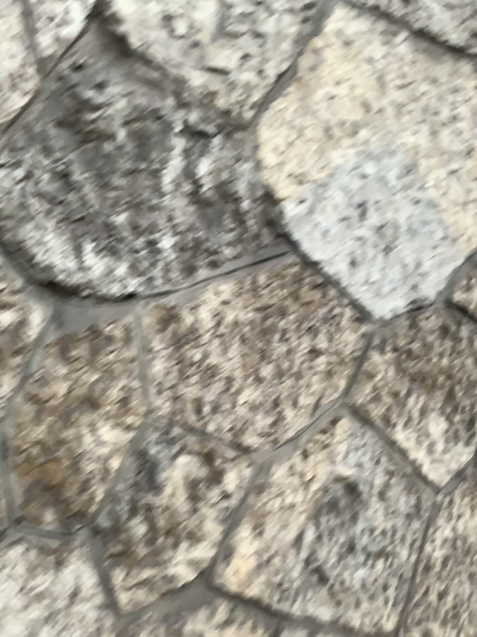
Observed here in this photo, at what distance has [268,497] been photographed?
1047 mm

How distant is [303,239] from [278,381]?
283mm

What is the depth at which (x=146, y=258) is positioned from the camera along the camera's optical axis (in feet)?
3.12

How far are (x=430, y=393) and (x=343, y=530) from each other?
0.35 metres

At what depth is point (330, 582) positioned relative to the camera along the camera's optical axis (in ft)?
3.64

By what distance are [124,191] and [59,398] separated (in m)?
0.38

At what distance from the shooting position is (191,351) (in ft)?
3.23

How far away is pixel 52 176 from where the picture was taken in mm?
896

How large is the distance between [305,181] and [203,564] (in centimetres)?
78

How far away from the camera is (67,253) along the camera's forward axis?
2.99 feet

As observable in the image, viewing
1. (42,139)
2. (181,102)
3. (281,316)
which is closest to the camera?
(42,139)

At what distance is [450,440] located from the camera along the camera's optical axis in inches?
45.6

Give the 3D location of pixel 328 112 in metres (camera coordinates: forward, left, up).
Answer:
(1.02, -0.18, 0.39)

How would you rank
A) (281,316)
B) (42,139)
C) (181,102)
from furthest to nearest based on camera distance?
(281,316)
(181,102)
(42,139)

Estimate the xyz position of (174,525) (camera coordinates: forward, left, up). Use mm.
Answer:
(999, 121, -407)

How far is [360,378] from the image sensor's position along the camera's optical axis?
1078mm

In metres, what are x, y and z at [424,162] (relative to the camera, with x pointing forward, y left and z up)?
(1.09, -0.39, 0.31)

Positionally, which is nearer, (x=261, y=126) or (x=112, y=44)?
(x=112, y=44)

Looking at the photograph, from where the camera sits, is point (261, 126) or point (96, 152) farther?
point (261, 126)

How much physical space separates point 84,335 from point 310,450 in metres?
0.50

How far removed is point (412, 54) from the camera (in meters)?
1.06

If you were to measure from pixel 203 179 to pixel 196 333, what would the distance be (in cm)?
29

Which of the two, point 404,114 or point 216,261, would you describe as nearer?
point 216,261
